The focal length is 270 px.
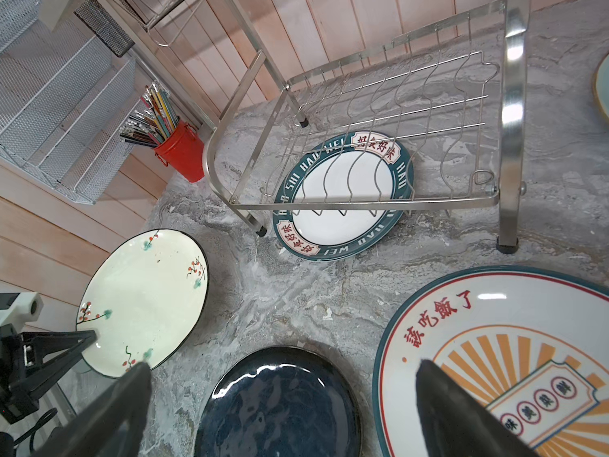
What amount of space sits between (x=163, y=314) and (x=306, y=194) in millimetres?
264

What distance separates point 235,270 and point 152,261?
128 mm

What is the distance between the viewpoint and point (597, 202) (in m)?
0.254

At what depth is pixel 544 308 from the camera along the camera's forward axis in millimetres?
226

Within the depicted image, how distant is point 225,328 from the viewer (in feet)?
1.247

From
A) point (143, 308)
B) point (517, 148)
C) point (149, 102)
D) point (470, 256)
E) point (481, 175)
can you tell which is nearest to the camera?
point (517, 148)

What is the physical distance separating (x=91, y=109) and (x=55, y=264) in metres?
0.344

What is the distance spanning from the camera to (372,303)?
30.1 centimetres

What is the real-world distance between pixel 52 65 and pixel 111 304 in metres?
0.553

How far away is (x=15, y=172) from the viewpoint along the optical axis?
52.1 centimetres

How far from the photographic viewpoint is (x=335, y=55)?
1.818 ft

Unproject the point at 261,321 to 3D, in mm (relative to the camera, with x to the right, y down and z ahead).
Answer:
(-59, 114, 358)

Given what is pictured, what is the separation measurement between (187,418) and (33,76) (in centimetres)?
71.3

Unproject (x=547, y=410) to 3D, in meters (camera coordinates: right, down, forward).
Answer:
(0.165, 0.116, 0.205)

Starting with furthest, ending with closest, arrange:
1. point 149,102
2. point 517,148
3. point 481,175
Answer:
point 149,102 > point 481,175 > point 517,148

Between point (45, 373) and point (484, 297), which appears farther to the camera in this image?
point (45, 373)

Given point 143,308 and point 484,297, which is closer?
point 484,297

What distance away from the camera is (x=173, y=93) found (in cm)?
76.8

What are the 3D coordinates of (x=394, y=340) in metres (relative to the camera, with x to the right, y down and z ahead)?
(0.079, 0.095, 0.256)

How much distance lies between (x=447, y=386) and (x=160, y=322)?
0.383 meters

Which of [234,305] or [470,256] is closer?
[470,256]

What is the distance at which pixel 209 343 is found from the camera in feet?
1.250

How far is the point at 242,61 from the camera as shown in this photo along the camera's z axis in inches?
25.10
